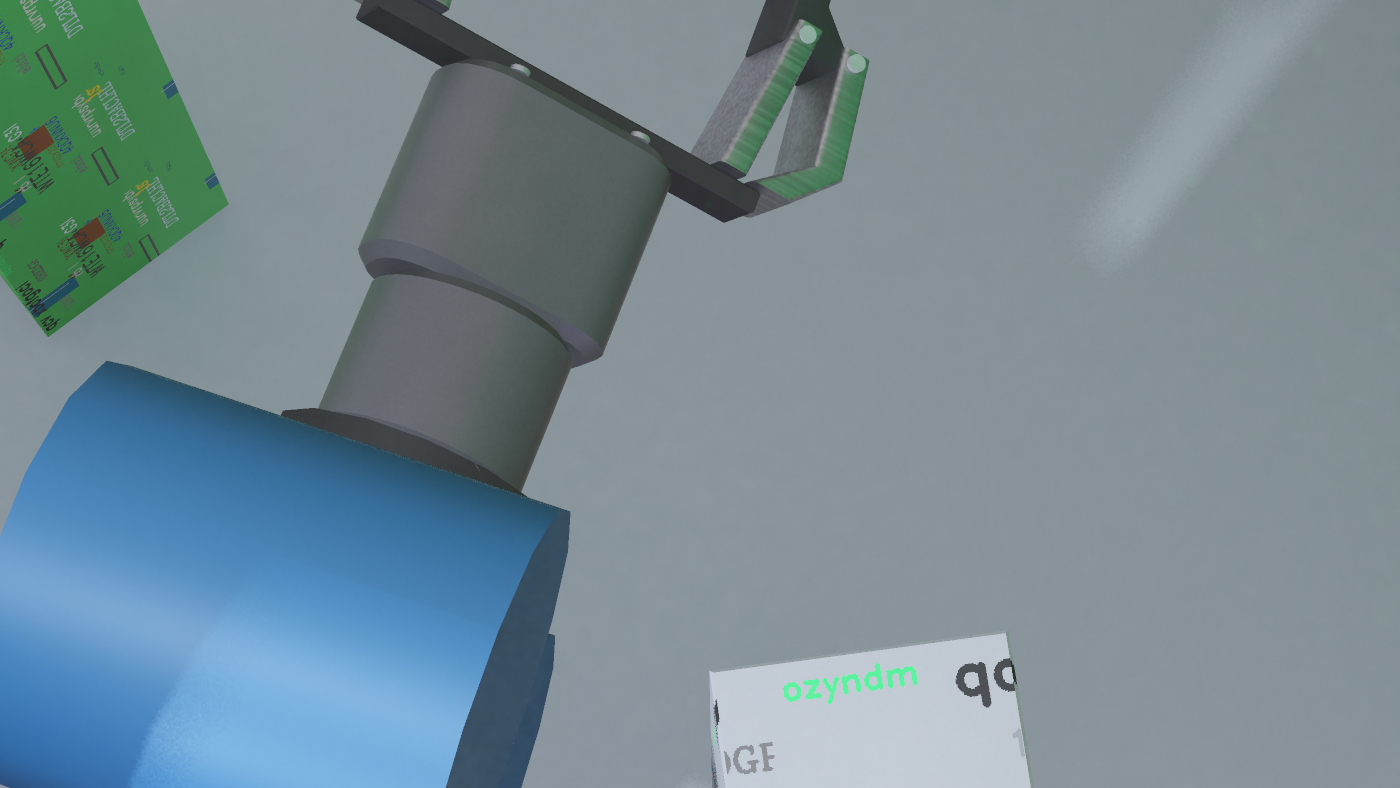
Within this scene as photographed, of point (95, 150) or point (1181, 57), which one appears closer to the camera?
point (95, 150)

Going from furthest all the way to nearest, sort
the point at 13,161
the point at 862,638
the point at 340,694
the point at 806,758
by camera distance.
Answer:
1. the point at 862,638
2. the point at 13,161
3. the point at 806,758
4. the point at 340,694

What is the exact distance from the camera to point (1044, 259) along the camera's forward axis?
3.361 ft

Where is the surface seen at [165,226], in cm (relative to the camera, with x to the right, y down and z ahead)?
(-16.1, -5.1, 101.0)

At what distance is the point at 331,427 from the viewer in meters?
0.753

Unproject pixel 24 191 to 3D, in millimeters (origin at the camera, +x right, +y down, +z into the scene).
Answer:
(-186, -56, 920)

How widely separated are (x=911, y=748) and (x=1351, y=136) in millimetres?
334

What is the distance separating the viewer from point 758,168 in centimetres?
103.3

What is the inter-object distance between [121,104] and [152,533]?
31.7 cm

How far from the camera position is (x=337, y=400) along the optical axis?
76.7 cm

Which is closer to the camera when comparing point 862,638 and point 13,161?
point 13,161

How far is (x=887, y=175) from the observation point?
3.385ft

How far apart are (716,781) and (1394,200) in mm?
300

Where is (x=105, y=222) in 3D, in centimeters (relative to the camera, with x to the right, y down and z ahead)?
(-17.3, -5.0, 97.6)

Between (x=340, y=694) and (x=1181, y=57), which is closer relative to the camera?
(x=340, y=694)

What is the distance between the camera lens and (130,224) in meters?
0.990

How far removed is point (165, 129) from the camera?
95.0 centimetres

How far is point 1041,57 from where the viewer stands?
3.418 ft

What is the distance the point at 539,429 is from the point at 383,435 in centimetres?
4.5

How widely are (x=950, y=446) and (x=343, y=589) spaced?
415mm

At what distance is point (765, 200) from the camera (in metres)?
0.825

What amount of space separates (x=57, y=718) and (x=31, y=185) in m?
0.322

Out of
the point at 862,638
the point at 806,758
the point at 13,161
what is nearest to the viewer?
the point at 806,758
